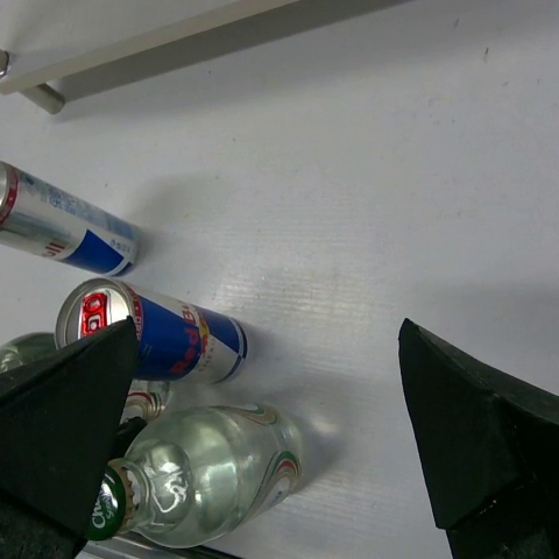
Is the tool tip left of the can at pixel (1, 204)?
no
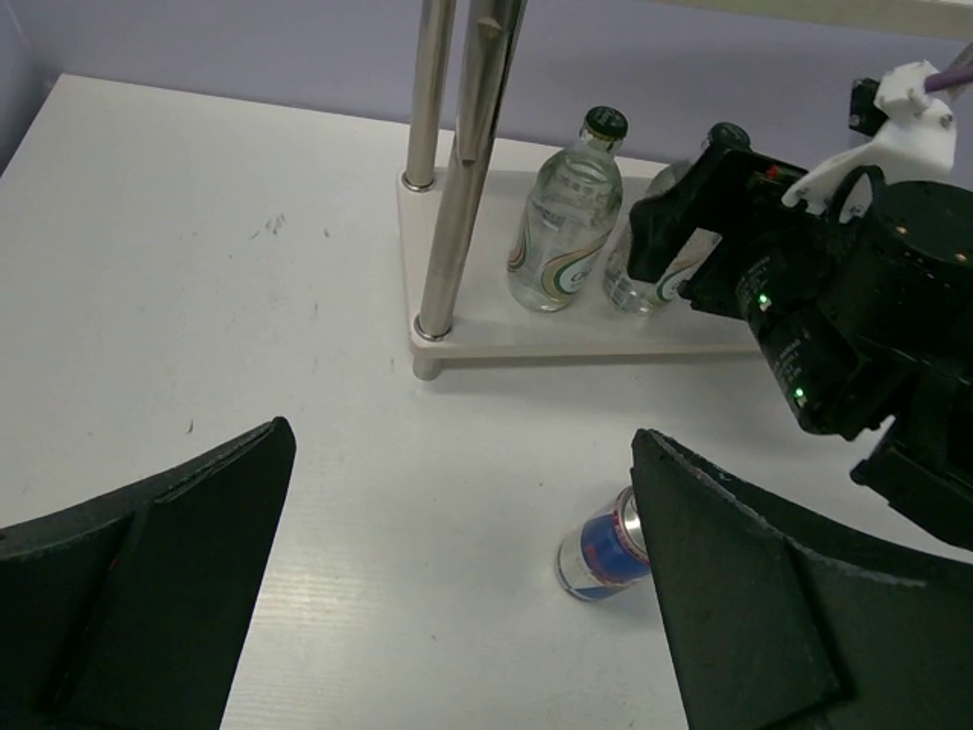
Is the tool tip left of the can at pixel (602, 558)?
yes
